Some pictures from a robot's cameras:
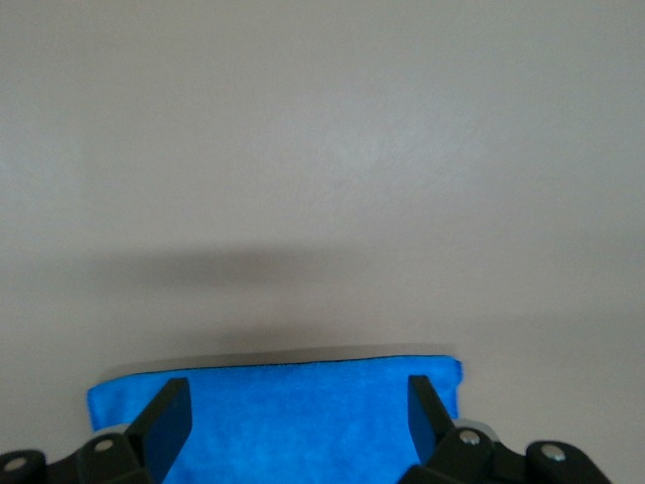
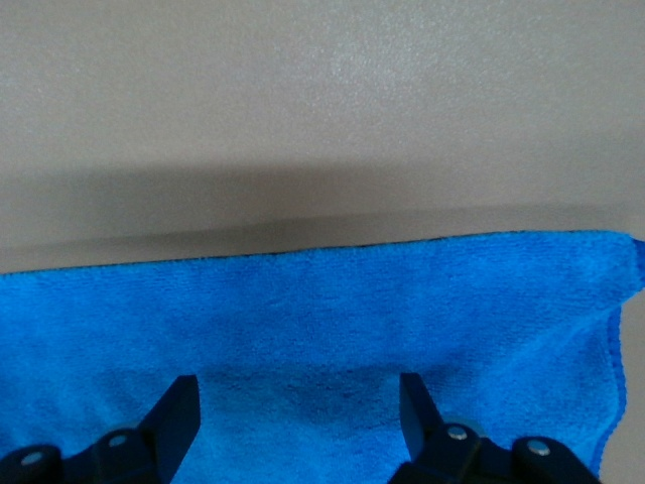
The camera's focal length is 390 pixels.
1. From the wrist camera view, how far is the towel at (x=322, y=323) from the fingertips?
37 mm.
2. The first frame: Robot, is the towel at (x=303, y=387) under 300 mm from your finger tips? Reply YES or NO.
YES.
